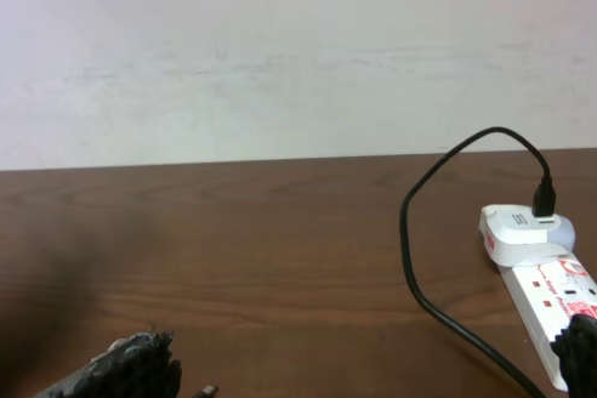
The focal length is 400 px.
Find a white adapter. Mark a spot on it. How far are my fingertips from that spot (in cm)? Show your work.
Where the fingertips would meet: at (352, 361), depth ≈ 9.5 cm
White adapter: at (555, 290), depth ≈ 29.5 cm
Forward = object depth − fingertip depth = 29.5 − 9.5 = 20.0 cm
Right of the fingertips ≈ 15.2 cm
Down from the fingertips ≈ 2.1 cm
Distance = √(forward² + right² + down²) = √(20.0² + 15.2² + 2.1²) = 25.2 cm
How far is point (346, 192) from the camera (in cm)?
51.4
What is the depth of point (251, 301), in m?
0.348
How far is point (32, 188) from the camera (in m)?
0.583
